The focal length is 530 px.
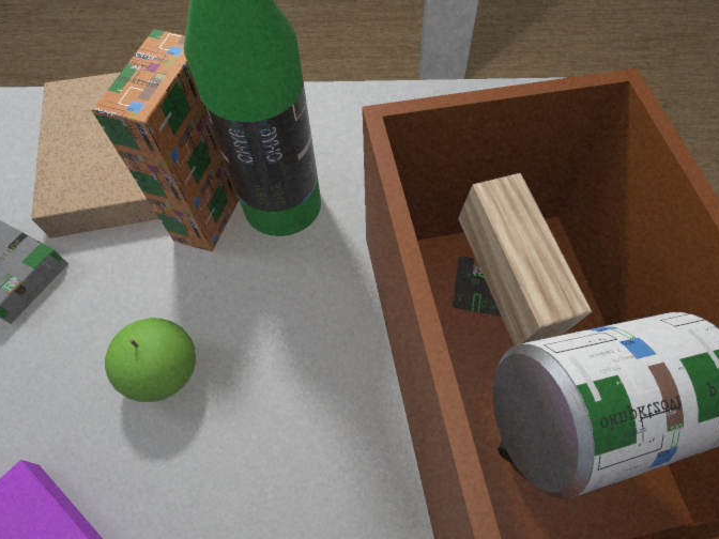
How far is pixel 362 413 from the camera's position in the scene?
0.43 meters

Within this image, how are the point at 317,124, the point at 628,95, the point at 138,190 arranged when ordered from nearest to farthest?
the point at 628,95
the point at 138,190
the point at 317,124

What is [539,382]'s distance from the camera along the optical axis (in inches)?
9.60

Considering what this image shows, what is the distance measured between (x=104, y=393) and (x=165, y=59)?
0.869 ft

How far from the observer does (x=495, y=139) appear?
0.40 m

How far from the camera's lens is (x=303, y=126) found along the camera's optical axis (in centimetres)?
41.8

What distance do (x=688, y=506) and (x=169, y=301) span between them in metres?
0.45

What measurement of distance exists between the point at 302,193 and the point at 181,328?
0.15 meters

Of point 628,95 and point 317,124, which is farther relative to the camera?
point 317,124

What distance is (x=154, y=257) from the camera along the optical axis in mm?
505

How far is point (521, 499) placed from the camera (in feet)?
1.28

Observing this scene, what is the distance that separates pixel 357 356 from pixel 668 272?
0.804ft

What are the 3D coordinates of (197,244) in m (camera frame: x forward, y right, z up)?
(0.501, -0.149, 0.023)

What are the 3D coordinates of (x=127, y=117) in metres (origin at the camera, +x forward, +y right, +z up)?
(0.363, -0.153, 0.101)

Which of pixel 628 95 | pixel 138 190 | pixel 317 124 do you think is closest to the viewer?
pixel 628 95

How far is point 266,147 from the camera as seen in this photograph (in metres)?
0.41

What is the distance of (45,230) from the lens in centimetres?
50.6

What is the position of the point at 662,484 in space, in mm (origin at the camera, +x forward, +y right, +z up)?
(393, 230, -163)

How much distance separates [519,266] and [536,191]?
0.613ft

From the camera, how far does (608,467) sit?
0.746 feet

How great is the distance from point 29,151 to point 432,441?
51.5 cm
